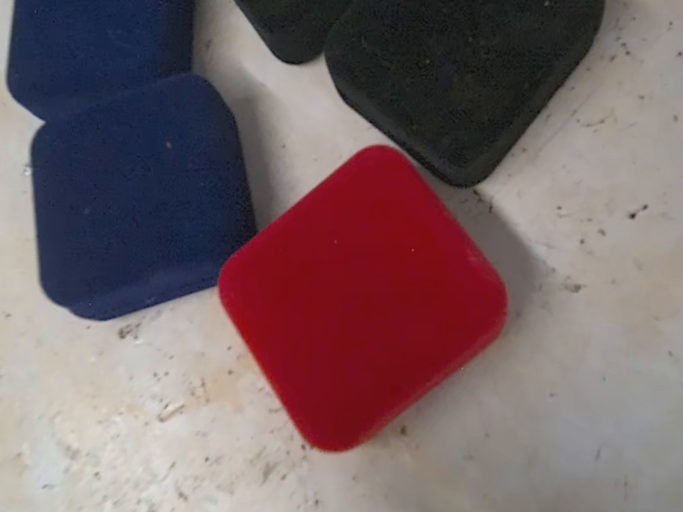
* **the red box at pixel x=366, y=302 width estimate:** 5.6 cm
